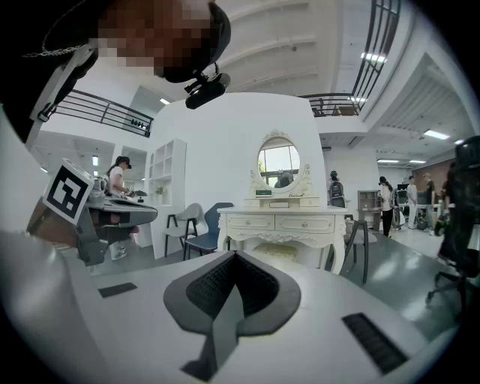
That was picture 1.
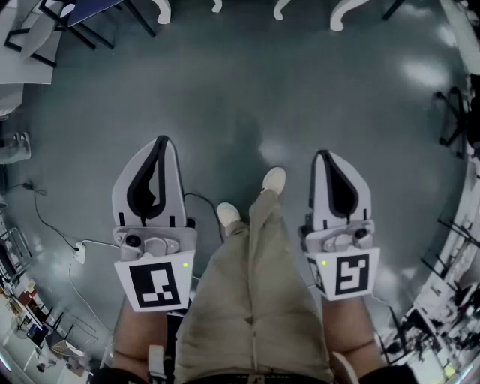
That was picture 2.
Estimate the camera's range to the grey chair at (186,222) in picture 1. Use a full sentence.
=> From where the picture was taken, the grey chair at (186,222) in picture 1 is about 4.2 feet away.
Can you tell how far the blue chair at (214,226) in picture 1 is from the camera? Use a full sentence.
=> Looking through the camera, the blue chair at (214,226) in picture 1 is about 4.6 feet away.
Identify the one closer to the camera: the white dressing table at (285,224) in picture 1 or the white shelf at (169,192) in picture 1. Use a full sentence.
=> When the white dressing table at (285,224) in picture 1 and the white shelf at (169,192) in picture 1 are compared by distance to the camera, the closer is the white dressing table.
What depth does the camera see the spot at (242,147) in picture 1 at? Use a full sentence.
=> The scene depth at the spot at (242,147) in picture 1 is 4.1 feet.
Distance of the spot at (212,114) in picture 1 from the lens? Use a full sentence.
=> The spot at (212,114) in picture 1 sits 4.8 feet from the camera.
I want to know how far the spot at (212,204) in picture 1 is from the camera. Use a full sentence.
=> The distance from the camera to the spot at (212,204) in picture 1 is 4.8 feet.
